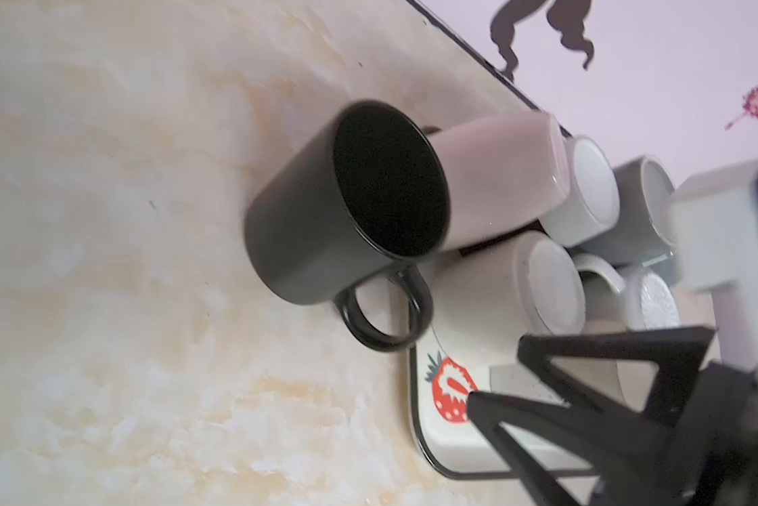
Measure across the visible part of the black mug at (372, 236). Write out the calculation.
True size ≈ 9.7 cm
Edge pixels: (293, 158), (429, 291)
Size in the image = sqrt((429 - 293)^2 + (291 - 158)^2) = 190 px
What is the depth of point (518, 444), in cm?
19.9
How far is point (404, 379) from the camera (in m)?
0.332
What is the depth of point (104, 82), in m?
0.252
